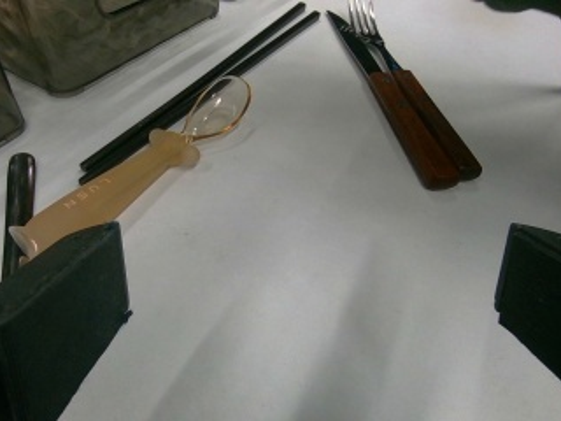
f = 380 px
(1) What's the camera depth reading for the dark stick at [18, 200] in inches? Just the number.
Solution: 6.0
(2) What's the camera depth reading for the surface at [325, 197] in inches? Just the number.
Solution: 7.2
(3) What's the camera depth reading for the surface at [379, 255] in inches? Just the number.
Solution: 6.5
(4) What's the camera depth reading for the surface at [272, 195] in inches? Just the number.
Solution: 7.0
